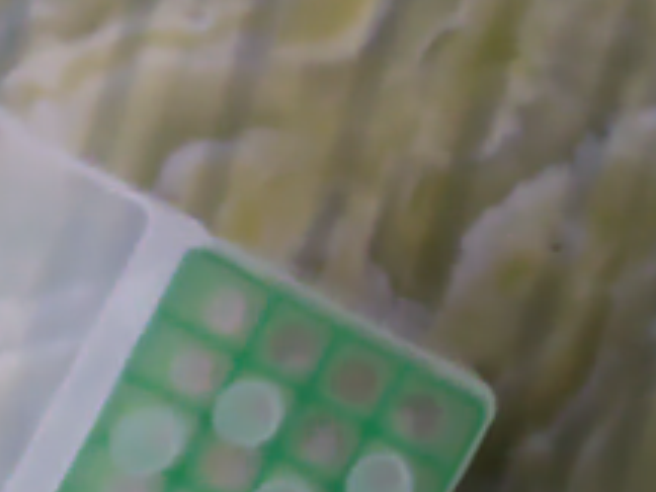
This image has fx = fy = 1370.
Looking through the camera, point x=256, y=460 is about 32.8 centimetres away.
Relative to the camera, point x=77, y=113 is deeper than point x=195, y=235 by 13.2 centimetres.
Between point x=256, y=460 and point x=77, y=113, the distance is 18.5 centimetres.
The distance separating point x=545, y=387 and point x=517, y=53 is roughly 11.2 centimetres.
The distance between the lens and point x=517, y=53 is 45.9 centimetres.
